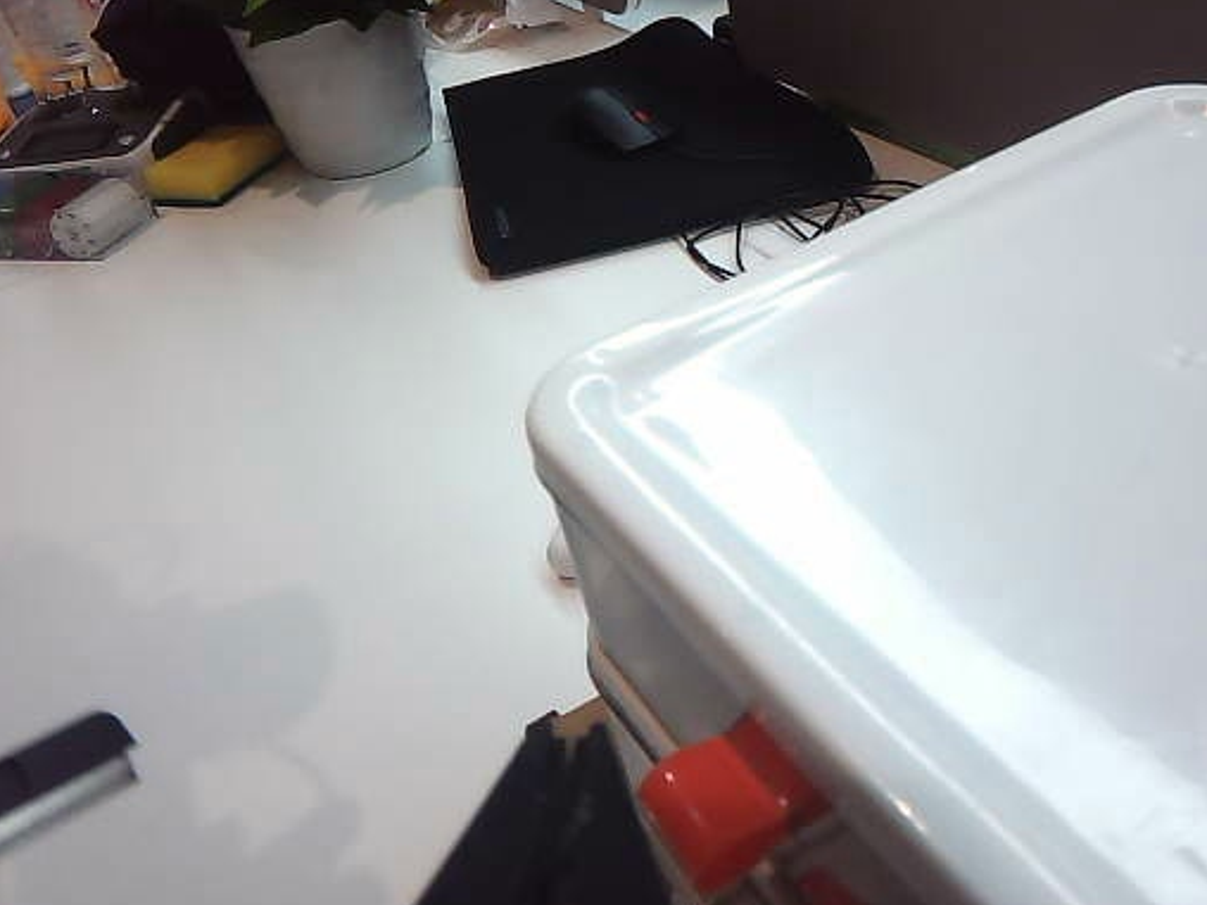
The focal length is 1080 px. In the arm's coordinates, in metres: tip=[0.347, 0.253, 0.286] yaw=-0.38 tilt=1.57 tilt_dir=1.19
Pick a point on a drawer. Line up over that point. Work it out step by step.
Drawer: at (1041, 497)
Going straight down, the gripper lands at: (599, 890)
Offset right in the image ≈ 0.055 m
Offset up in the image ≈ 0.049 m
Image right, in the arm's axes = (cos(yaw), sin(yaw)) = (cos(-0.38), sin(-0.38)) = (0.929, -0.371)
Image up, in the arm's axes = (-sin(yaw), cos(yaw)) = (0.371, 0.929)
Move = offset right · image right + offset up · image up = 0.055 · (0.929, -0.371) + 0.049 · (0.371, 0.929) = (0.069, 0.025) m
Target = tip + move = (0.347, 0.253) + (0.069, 0.025) = (0.416, 0.278) m
Distance to move = √(0.069² + 0.025²) = 0.073 m
Lined up before the move (within 0.02 m)? 0.073 ≥ 0.02, so no
